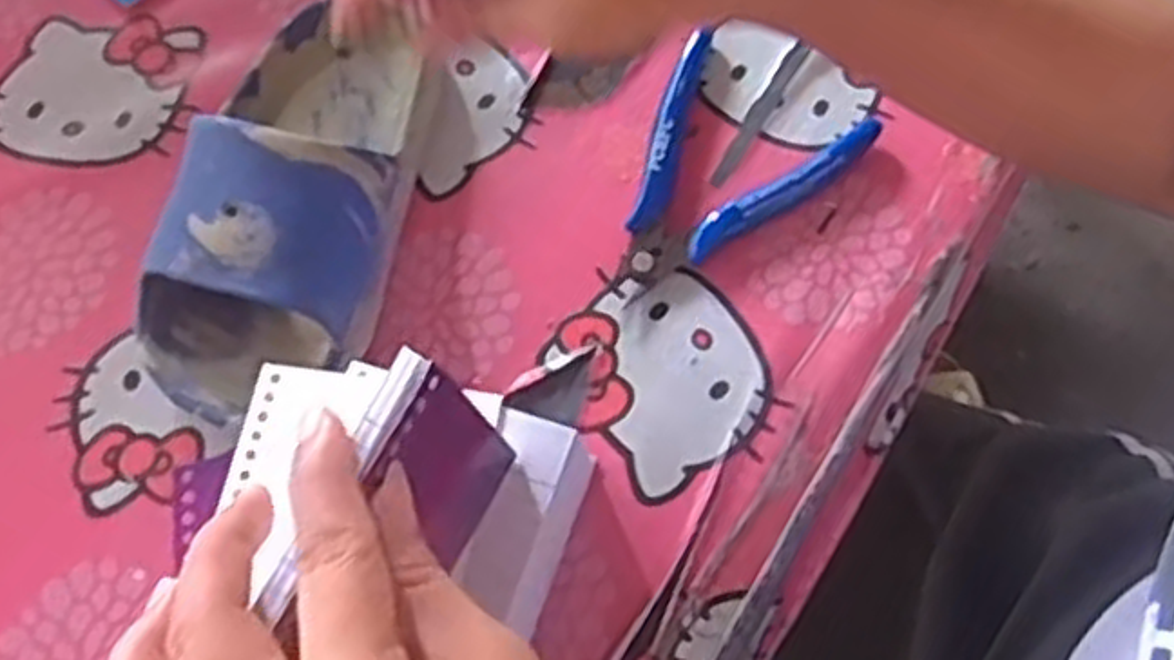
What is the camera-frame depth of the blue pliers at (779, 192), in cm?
44.8
